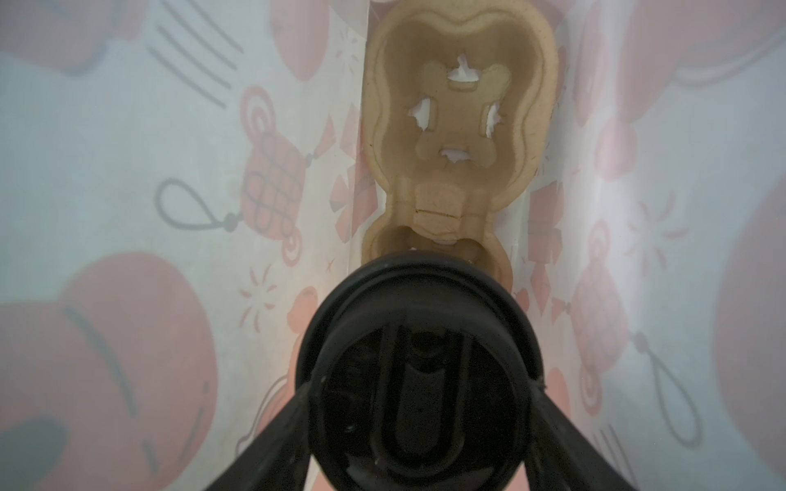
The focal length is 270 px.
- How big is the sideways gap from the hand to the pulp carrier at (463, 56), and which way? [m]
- 0.032 m to the right
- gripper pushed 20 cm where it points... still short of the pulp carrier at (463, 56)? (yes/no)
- no
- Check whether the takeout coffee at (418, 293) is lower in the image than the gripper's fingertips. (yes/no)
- no
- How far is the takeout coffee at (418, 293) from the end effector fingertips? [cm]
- 3.7 cm
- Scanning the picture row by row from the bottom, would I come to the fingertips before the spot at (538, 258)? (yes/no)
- yes
